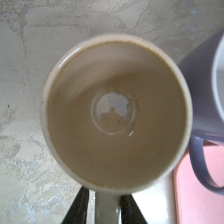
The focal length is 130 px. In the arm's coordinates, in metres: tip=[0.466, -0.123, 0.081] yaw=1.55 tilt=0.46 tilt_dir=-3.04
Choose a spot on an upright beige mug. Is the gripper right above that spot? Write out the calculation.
Upright beige mug: at (114, 112)
Spot straight below the gripper: (102, 180)
Offset right in the image ~ 0.011 m
Offset up in the image ~ 0.046 m
Image right, in the arm's axes = (cos(yaw), sin(yaw)) = (cos(1.55), sin(1.55)) = (0.021, 1.000)
Image up, in the arm's axes = (-sin(yaw), cos(yaw)) = (-1.000, 0.021)
Move = offset right * image right + offset up * image up = 0.011 * (0.021, 1.000) + 0.046 * (-1.000, 0.021) = (-0.046, 0.012) m
New position = tip + move = (0.466, -0.123) + (-0.046, 0.012) = (0.420, -0.111) m
Distance to move = sqrt((-0.046)**2 + 0.012**2) = 0.048 m
Lined up (within 0.02 m)? 0.048 >= 0.02, so no
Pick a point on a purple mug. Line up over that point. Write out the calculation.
Purple mug: at (203, 120)
Spot straight below the gripper: (102, 180)
Offset right in the image ~ 0.068 m
Offset up in the image ~ 0.043 m
Image right, in the arm's axes = (cos(yaw), sin(yaw)) = (cos(1.55), sin(1.55)) = (0.021, 1.000)
Image up, in the arm's axes = (-sin(yaw), cos(yaw)) = (-1.000, 0.021)
Move = offset right * image right + offset up * image up = 0.068 * (0.021, 1.000) + 0.043 * (-1.000, 0.021) = (-0.042, 0.069) m
New position = tip + move = (0.466, -0.123) + (-0.042, 0.069) = (0.424, -0.054) m
Distance to move = sqrt((-0.042)**2 + 0.069**2) = 0.081 m
Lined up before moving (within 0.02 m)? 0.081 >= 0.02, so no
